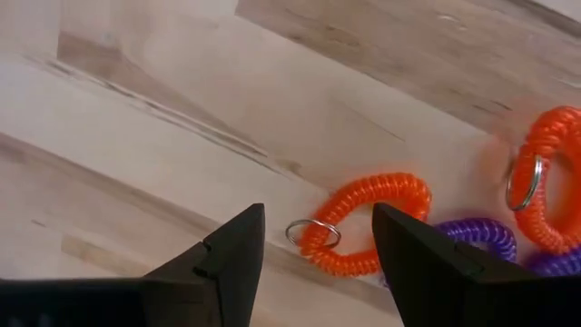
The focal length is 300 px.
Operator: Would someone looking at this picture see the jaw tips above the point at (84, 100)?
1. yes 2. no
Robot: 2
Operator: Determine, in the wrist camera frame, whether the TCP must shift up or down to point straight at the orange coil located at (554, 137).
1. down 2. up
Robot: 2
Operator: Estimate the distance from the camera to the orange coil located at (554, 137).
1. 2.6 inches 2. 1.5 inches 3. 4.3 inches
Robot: 3
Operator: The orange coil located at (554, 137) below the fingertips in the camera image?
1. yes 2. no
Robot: 2
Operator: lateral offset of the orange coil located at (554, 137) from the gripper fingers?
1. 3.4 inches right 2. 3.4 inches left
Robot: 1
